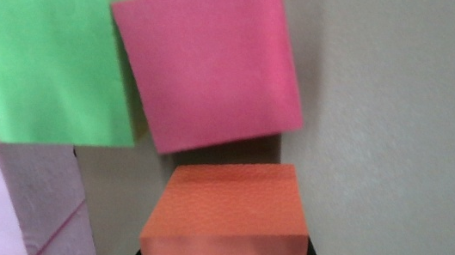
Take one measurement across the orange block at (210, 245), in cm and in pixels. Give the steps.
Actual span ≈ 5.7 cm
Edges: (141, 245), (306, 245)
Span in the image = 306 − 141 = 165 px
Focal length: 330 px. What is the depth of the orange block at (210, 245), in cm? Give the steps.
Depth = focal length × actual span ÷ span in the image = 330 × 5.7 ÷ 165 = 11.4 cm
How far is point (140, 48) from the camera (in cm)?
11.9
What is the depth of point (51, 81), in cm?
12.7
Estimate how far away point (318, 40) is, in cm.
16.9
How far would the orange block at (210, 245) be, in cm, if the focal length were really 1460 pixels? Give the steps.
Depth = focal length × actual span ÷ span in the image = 1460 × 5.7 ÷ 165 = 50.4 cm
